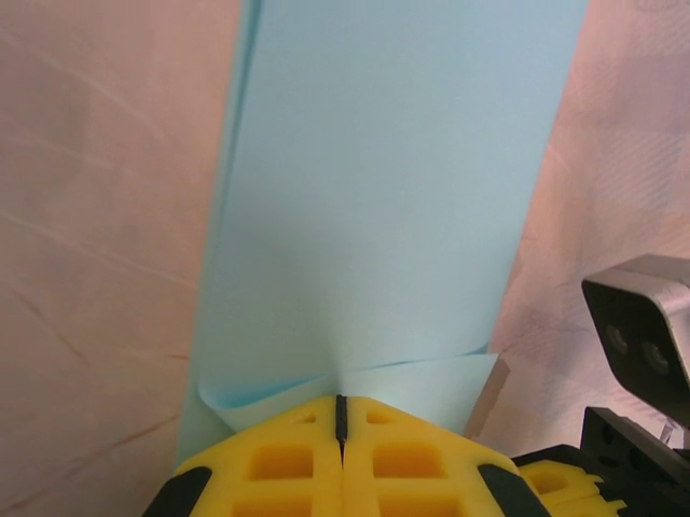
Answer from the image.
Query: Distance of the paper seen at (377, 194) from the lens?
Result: 3 in
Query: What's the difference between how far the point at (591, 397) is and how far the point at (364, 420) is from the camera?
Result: 6 in
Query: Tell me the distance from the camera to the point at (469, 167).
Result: 4 in
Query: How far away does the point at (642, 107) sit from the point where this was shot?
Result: 7 in
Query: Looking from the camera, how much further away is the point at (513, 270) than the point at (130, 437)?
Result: 3 in
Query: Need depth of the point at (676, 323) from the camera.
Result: 4 in
